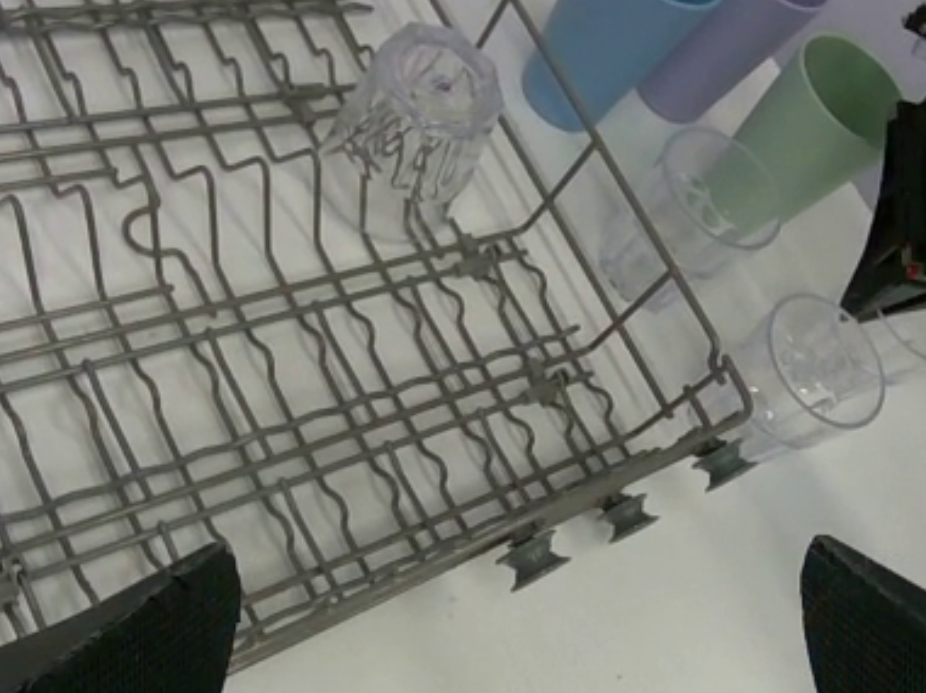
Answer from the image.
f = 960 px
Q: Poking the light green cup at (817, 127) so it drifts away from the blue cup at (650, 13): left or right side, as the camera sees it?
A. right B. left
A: B
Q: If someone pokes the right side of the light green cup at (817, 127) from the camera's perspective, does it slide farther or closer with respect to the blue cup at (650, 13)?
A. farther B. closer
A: B
